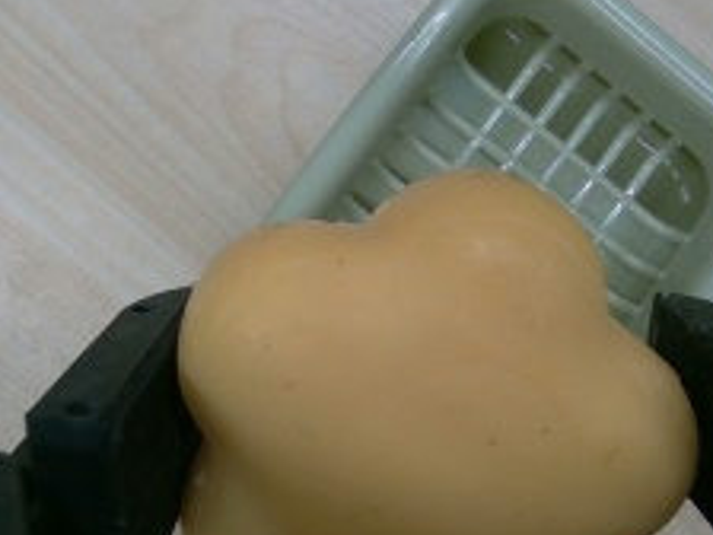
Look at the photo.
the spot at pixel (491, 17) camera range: 14.8 centimetres
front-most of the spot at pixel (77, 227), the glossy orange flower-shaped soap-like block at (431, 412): the glossy orange flower-shaped soap-like block at (431, 412)
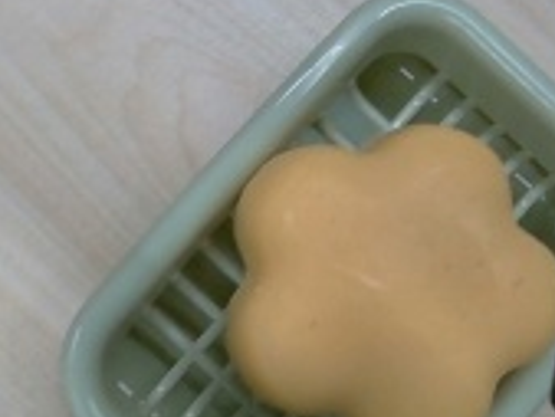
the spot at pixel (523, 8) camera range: 20.0 centimetres
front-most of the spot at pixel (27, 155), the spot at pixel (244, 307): the spot at pixel (244, 307)
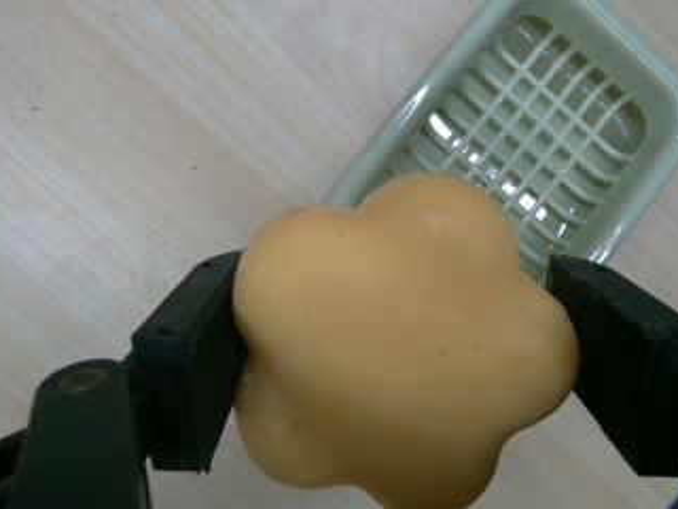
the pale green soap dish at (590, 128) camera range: 16.5 centimetres
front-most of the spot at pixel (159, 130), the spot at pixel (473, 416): the spot at pixel (473, 416)
